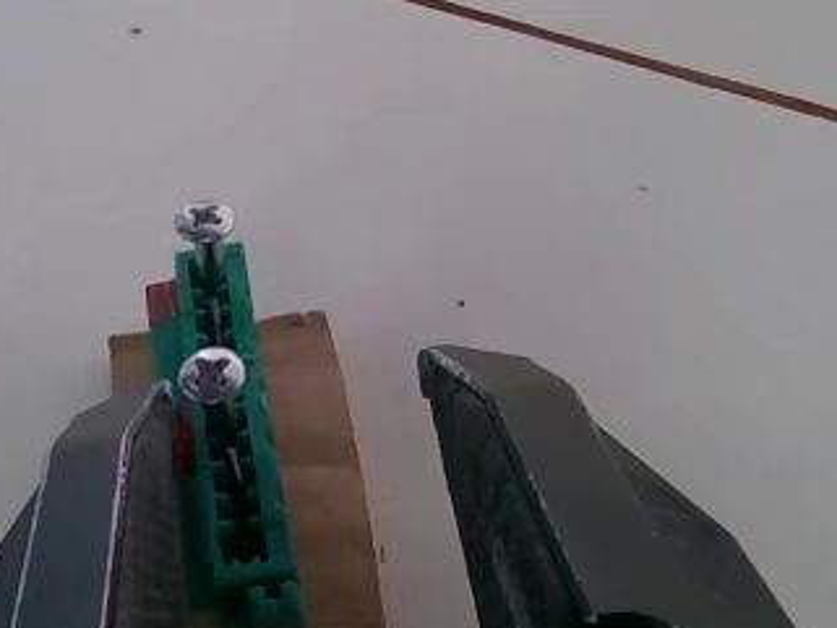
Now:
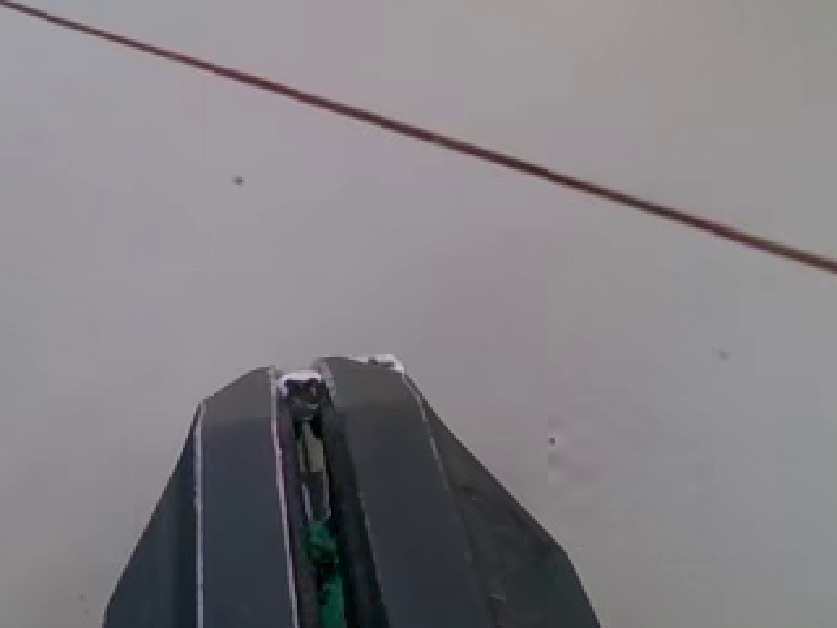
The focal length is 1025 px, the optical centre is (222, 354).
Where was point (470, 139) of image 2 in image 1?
out of view
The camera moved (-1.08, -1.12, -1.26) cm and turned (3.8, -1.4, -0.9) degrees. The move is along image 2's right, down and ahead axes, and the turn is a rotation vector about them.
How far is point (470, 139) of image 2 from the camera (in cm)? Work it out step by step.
In image 1: out of view, so can't triangulate
Depth by eye ≈ 19.8 cm
